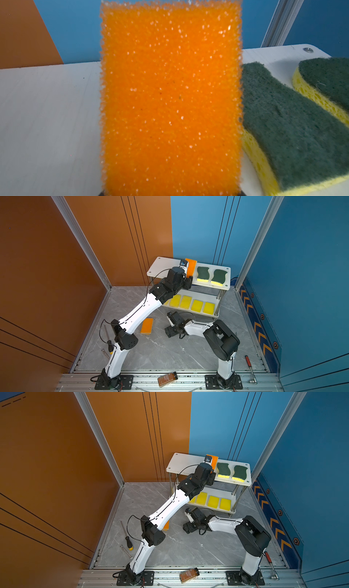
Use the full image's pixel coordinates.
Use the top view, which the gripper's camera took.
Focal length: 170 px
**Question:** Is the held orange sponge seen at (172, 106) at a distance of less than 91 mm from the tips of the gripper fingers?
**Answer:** yes

